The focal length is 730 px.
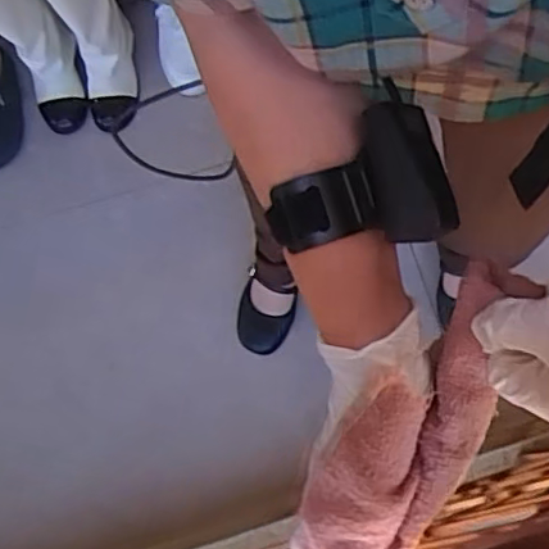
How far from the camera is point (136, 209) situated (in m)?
1.38

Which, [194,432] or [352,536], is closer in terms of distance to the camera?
[352,536]

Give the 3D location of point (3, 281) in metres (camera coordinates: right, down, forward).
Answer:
(-0.479, 0.011, 1.338)

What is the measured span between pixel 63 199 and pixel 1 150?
13.4 centimetres

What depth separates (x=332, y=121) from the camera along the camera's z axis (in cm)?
36.6

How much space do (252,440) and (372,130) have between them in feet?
3.31

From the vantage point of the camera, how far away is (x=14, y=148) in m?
1.35

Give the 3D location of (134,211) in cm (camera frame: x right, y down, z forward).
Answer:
(-26.0, -11.9, 137.8)

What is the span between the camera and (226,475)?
1.26 metres

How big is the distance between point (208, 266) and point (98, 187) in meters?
0.25

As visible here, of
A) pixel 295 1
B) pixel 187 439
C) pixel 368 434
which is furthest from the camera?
pixel 187 439

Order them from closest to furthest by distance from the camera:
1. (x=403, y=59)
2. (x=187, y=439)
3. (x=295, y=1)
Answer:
(x=295, y=1), (x=403, y=59), (x=187, y=439)

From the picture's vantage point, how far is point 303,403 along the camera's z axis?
1.32 metres

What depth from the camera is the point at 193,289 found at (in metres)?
1.36

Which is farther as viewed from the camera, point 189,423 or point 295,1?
point 189,423

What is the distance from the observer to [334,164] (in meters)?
0.37

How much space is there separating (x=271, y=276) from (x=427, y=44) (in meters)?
0.86

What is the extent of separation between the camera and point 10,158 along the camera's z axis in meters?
1.34

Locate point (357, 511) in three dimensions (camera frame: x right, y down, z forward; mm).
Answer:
(42, 119, 372)

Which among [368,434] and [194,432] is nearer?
[368,434]

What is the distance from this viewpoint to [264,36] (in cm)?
35.9

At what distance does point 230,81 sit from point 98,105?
1.04 metres

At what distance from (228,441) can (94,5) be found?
75.9cm
